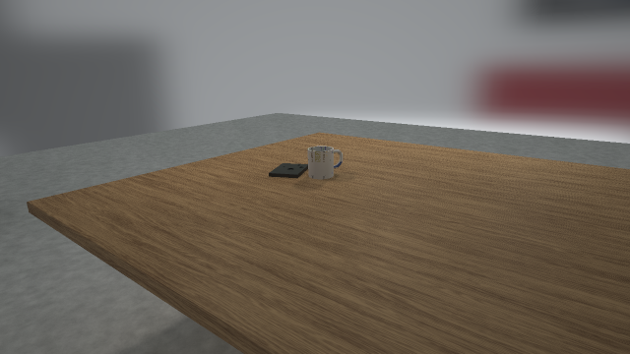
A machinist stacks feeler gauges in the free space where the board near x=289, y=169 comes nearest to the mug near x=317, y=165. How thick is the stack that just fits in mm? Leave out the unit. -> 22
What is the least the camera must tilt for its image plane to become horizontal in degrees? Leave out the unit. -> 74
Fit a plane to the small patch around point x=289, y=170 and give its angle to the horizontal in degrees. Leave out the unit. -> 2
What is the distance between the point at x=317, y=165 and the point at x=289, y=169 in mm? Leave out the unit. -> 118
